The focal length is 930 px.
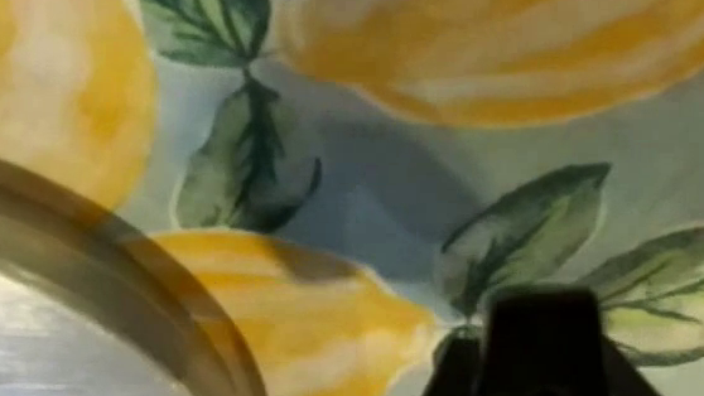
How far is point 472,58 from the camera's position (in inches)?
6.21

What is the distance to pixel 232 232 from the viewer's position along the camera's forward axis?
17.6 centimetres

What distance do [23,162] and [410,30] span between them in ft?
0.233

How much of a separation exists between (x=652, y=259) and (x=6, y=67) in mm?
125

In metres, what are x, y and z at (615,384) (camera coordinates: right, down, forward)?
(0.044, 0.031, 0.152)

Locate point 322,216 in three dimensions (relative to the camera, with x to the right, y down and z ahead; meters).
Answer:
(-0.006, 0.004, 0.174)

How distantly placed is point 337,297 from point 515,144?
4.8cm

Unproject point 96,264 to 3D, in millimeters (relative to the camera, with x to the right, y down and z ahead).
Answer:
(-46, 12, 166)

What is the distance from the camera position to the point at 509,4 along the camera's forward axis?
6.02 inches

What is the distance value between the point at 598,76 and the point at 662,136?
0.061 feet

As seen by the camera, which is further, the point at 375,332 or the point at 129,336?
the point at 375,332

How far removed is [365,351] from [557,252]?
0.149 ft

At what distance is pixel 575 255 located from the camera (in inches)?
7.15

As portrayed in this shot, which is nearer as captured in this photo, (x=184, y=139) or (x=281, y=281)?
(x=184, y=139)

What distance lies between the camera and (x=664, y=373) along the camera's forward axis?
0.146 metres

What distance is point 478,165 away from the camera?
0.170 meters

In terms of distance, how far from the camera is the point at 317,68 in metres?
0.157

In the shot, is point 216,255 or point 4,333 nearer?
point 4,333

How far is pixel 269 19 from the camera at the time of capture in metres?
0.152

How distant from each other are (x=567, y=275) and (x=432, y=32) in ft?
0.197

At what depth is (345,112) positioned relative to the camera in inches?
6.37
